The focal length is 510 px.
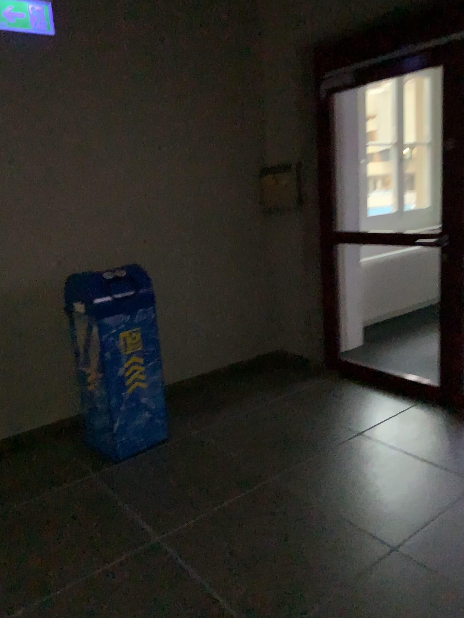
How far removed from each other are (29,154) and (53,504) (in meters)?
1.98

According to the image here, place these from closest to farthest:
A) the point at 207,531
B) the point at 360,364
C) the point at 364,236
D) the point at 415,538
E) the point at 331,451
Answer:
1. the point at 415,538
2. the point at 207,531
3. the point at 331,451
4. the point at 364,236
5. the point at 360,364

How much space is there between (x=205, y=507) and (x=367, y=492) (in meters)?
0.77

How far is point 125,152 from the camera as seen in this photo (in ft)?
11.3

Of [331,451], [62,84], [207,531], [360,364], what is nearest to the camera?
[207,531]

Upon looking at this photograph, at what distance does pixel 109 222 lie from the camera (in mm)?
3430

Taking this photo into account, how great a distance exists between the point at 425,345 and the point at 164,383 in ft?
8.09

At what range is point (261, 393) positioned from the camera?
3.72 m

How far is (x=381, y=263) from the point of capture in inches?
189

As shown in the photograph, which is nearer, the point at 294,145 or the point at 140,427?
the point at 140,427

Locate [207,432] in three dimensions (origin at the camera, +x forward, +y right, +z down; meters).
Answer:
(3.19, -0.14, 0.81)

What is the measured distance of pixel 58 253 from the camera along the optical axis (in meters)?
3.25

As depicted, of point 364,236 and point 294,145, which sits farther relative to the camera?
point 294,145

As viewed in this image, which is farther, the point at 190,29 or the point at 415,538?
the point at 190,29

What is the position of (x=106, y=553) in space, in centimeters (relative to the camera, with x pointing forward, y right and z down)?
(217, -53, 106)

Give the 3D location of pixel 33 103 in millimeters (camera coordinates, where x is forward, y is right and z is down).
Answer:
(3045, -1169, -1178)

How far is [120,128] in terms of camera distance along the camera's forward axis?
339cm

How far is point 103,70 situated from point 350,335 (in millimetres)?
2845

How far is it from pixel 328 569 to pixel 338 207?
2.85 m

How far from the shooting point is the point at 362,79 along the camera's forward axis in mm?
3375

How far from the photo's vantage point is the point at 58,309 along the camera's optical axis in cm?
329

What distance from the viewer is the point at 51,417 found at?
3.35 m

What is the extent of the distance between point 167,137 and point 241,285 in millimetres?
1288
